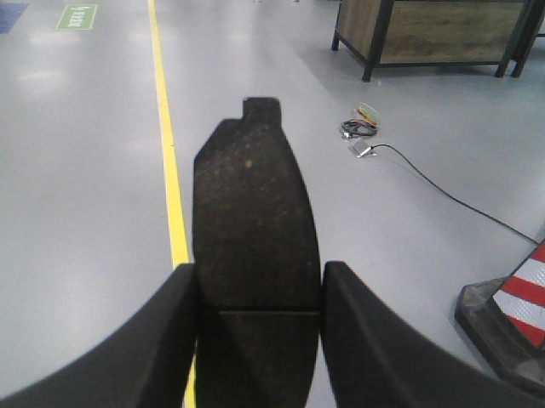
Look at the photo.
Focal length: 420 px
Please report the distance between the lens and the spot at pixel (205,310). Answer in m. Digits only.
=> 0.11
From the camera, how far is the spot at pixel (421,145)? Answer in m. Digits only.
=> 2.23
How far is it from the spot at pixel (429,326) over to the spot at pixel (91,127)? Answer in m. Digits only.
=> 1.78
